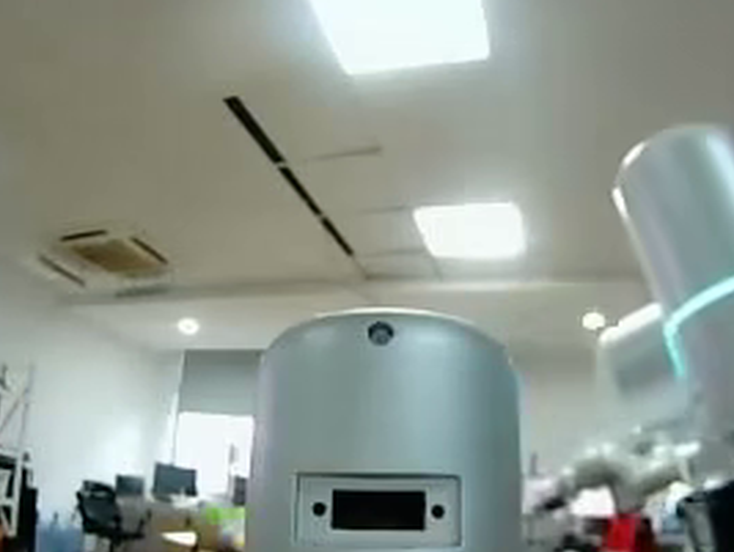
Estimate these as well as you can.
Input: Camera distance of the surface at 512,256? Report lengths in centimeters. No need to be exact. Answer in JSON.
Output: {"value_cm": 386}
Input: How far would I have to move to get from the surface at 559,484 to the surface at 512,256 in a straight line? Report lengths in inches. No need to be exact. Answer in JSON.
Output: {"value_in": 94}
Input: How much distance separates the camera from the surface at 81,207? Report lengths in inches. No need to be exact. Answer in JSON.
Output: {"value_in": 140}
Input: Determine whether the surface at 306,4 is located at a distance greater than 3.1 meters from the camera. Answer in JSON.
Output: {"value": false}
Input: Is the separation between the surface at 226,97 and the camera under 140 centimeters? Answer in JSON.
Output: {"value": false}
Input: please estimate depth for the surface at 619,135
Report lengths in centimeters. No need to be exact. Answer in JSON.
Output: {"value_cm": 259}
